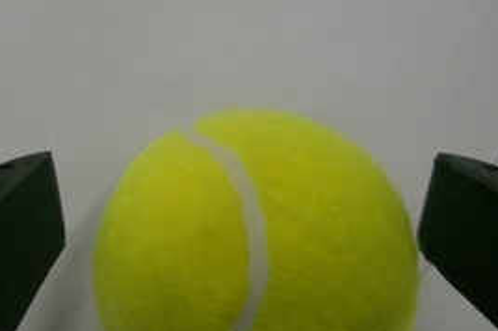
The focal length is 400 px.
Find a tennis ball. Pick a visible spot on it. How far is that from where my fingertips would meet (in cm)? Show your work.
Where the fingertips would meet: at (233, 189), depth: about 10.8 cm
Tennis ball: at (255, 261), depth: about 5.6 cm
Forward = object depth - fingertip depth = 5.6 - 10.8 = -5.2 cm
Right of the fingertips: about 0.1 cm
Down from the fingertips: about 1.2 cm
Straight-line distance = sqrt(forward^2 + right^2 + down^2) = sqrt((-5.2)^2 + 0.1^2 + 1.2^2) = 5.3 cm
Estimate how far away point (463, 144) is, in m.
0.136
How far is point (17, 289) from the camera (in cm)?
7.5
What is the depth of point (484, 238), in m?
0.075
